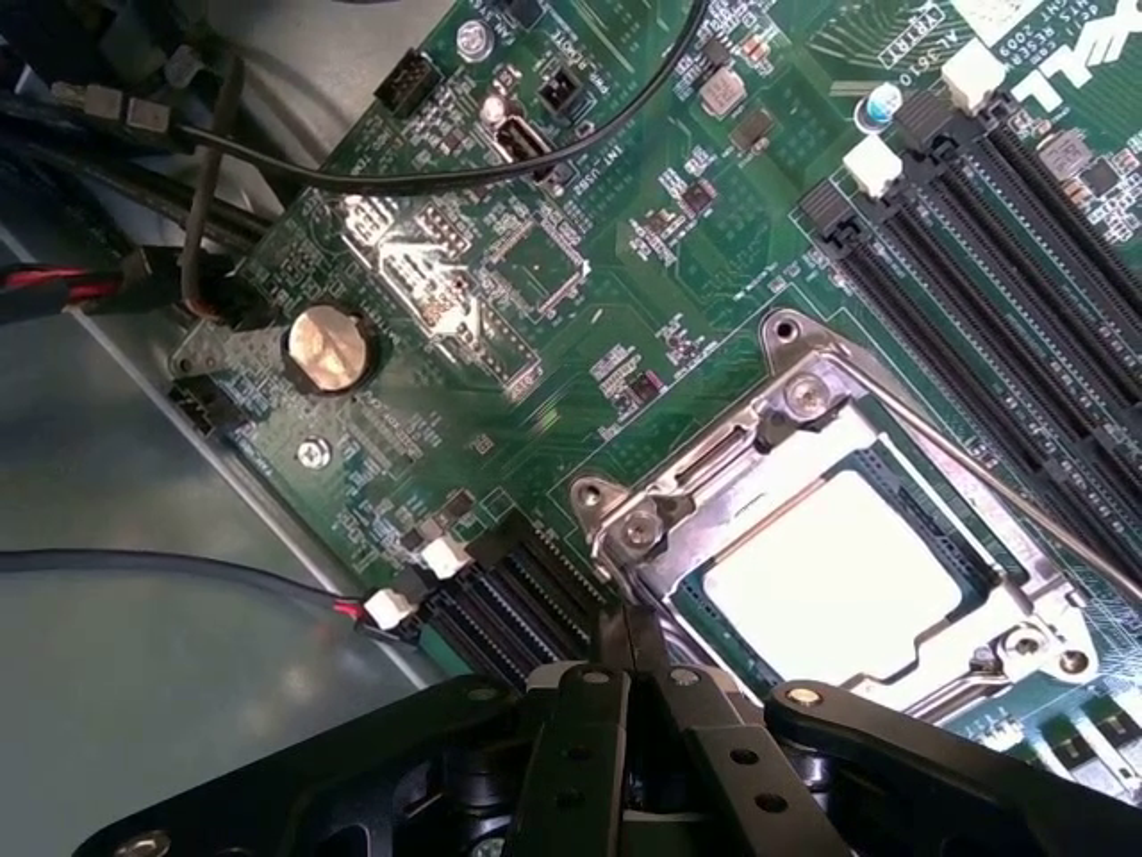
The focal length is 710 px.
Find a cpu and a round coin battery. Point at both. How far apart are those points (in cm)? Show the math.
Cpu: at (839, 574), depth ~ 14.8 cm
Round coin battery: at (334, 349), depth ~ 16.2 cm
Offset in the image plane ~ 12.2 cm
Depth offset = 16.2 - 14.8 = 1.4 cm
Distance = sqrt(offset in the image plane**2 + depth offset**2) = sqrt(12.2**2 + 1.4**2) = 12.3 cm
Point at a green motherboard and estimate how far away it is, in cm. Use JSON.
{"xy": [591, 268], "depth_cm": 15.2}
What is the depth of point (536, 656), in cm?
17.2
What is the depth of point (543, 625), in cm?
17.0
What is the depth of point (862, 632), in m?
0.15
